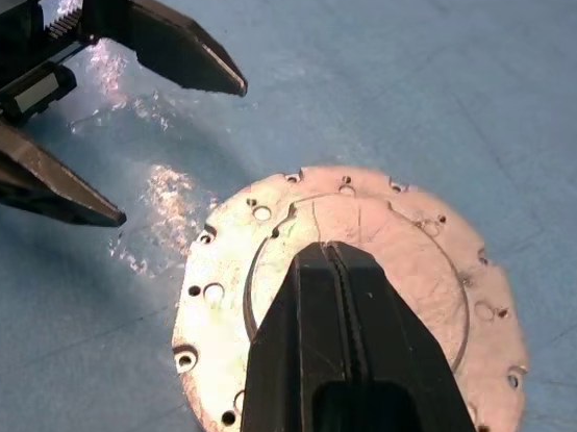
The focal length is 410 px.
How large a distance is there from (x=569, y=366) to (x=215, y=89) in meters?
0.169

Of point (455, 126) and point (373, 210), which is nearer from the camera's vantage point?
point (373, 210)

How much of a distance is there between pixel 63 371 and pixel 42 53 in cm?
10.9

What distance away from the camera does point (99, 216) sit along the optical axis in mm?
106

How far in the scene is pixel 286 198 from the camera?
12.5 cm

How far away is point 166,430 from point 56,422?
3.3 centimetres

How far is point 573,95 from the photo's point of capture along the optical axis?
25.2 centimetres

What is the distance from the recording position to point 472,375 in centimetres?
10.7

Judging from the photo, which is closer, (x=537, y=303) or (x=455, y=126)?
(x=537, y=303)

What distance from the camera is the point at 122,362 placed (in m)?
0.133

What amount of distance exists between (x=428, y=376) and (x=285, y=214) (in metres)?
0.068

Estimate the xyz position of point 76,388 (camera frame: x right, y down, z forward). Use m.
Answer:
(-0.067, 0.055, 0.127)

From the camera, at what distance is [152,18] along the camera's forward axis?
13.5 cm

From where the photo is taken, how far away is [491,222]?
0.623 feet

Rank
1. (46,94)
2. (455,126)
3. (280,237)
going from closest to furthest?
(280,237) < (46,94) < (455,126)

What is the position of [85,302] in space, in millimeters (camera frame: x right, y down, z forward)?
(-71, 30, 142)

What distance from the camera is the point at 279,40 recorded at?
9.27 inches

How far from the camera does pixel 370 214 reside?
126 mm

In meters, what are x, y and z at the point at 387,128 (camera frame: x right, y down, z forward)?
(0.052, -0.045, 0.212)

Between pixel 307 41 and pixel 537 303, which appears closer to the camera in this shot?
pixel 537 303

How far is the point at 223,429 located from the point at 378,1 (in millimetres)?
272

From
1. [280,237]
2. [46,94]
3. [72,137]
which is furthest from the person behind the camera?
[72,137]

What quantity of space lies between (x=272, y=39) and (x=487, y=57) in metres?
0.139
